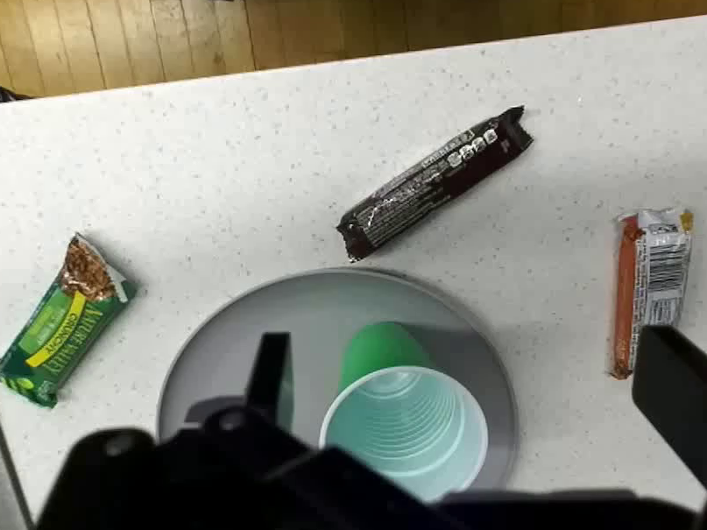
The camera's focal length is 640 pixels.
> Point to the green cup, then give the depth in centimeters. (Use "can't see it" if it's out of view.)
382,356, 39.0 cm
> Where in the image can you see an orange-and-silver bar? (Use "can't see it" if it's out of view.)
626,300
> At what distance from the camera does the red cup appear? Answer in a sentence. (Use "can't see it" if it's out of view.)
can't see it
